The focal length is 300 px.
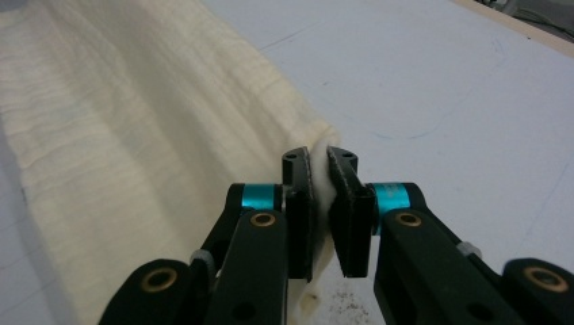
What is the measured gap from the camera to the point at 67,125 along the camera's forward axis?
17.5 centimetres

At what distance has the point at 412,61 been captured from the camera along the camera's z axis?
231 millimetres

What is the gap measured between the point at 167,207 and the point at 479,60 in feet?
0.846

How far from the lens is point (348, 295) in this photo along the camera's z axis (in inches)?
5.12

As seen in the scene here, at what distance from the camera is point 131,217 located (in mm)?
146

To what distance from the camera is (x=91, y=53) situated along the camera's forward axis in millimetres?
202

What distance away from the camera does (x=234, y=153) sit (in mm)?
139

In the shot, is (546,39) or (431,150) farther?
(546,39)

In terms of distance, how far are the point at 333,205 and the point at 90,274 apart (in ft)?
0.379

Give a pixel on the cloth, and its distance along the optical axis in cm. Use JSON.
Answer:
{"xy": [155, 129], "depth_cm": 16.8}

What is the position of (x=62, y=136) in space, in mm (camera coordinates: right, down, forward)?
(-131, -15, 170)

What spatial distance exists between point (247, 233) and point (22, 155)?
0.559 feet

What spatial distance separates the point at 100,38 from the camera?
20.2 centimetres

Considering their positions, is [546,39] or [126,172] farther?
[546,39]

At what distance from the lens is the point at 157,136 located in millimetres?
166

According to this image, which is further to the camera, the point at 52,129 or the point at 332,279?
the point at 52,129

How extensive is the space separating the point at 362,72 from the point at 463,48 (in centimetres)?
10.1

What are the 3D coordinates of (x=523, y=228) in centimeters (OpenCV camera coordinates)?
(12.4, 3.5, 15.4)
